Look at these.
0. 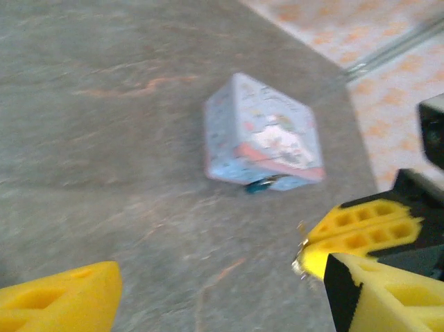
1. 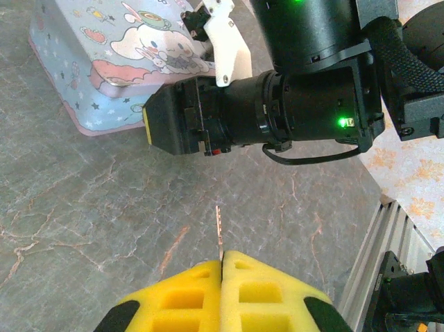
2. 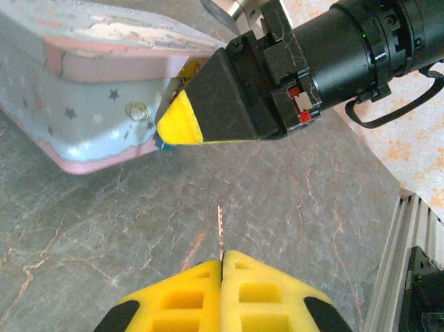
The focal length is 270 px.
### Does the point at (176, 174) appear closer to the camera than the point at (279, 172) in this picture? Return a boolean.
true

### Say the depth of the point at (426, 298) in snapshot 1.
That's 36.8 centimetres.

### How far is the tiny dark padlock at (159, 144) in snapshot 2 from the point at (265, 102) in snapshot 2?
They're about 9.0 centimetres apart.

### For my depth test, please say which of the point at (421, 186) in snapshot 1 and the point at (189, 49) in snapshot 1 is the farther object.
Looks like the point at (421, 186) in snapshot 1.

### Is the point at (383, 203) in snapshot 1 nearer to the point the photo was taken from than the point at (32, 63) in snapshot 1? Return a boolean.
false

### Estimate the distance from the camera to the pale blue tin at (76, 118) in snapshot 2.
That's 14.9 centimetres.

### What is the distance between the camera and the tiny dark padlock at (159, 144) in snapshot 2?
The depth is 21.1 centimetres.

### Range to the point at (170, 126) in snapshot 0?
It's roughly 35.6 centimetres from the lens.

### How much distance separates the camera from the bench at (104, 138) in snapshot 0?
Around 29.5 centimetres.

